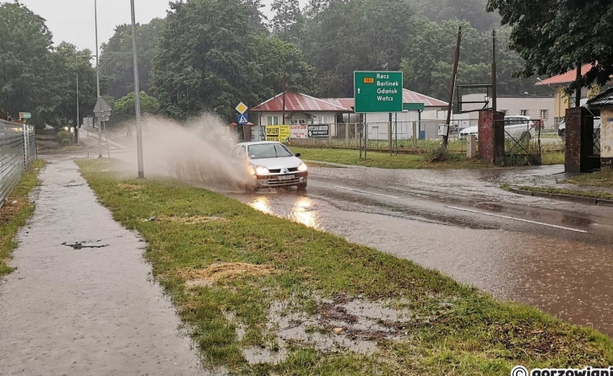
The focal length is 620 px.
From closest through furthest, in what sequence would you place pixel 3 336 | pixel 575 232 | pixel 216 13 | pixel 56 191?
pixel 3 336, pixel 575 232, pixel 56 191, pixel 216 13

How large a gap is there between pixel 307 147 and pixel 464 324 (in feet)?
133

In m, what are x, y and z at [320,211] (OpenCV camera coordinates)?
(0.30, 0.51, 13.55)

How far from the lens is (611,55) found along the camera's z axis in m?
15.7

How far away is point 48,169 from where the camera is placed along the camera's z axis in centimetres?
2925

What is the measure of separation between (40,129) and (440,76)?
165 feet

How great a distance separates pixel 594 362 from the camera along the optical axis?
4.31 m

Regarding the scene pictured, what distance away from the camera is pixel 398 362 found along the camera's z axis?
447cm

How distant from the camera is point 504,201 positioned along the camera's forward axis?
48.9 ft

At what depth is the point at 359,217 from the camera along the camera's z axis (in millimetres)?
12395

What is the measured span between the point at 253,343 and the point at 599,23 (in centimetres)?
1342

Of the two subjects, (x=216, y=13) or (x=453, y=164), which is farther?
(x=216, y=13)

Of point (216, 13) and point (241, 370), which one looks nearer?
point (241, 370)

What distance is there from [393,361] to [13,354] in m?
2.98

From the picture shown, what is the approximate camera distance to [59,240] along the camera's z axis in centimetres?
1009

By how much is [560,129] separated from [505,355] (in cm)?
4058

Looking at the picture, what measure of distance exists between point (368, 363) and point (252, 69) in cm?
5912

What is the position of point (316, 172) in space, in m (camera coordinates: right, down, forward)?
(0.41, -0.66, 26.06)

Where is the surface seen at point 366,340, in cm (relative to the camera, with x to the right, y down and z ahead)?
(49, 123, 500)

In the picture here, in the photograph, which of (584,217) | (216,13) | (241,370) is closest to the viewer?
(241,370)

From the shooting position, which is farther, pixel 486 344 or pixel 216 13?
pixel 216 13

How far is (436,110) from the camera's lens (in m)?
67.6

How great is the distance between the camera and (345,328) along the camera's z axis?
530 centimetres
